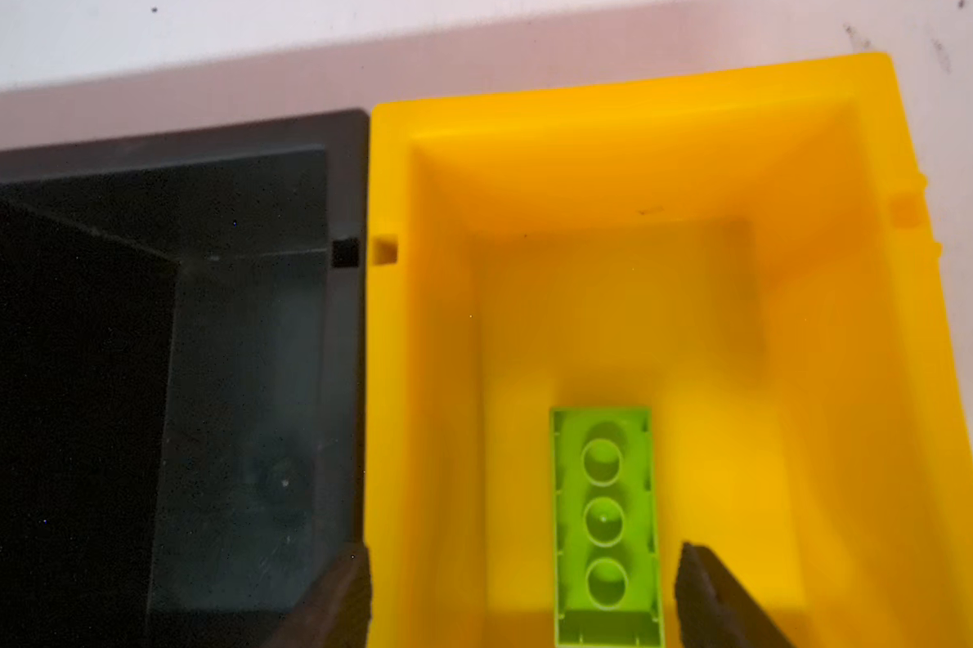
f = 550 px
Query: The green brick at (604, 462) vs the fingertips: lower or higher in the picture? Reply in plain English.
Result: The green brick at (604, 462) is higher in the picture.
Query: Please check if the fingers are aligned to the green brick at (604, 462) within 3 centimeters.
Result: no
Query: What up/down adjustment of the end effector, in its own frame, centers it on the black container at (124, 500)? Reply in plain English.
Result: Move the gripper 6.3 centimeters down.
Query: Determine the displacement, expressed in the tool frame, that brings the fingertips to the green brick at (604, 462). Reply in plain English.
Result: It's 2.9 centimeters right, 4.2 centimeters down and 6.6 centimeters forward.
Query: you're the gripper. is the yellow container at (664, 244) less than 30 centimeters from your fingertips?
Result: yes
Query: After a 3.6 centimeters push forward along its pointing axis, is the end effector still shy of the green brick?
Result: yes
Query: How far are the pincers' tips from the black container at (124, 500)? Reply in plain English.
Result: About 16.2 centimeters straight-line.
